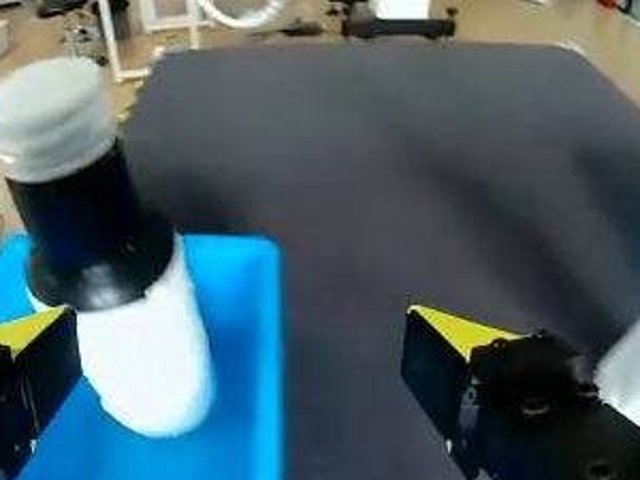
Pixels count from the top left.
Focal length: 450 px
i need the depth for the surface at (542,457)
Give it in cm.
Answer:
5.8 centimetres.
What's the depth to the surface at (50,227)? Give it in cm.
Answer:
11.9 centimetres.
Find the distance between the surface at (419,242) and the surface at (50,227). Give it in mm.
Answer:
277 millimetres.
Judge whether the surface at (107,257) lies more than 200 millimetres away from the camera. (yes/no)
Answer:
No.
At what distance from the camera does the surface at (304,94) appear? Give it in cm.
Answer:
49.2 centimetres.
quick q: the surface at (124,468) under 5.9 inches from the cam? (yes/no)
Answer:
No.
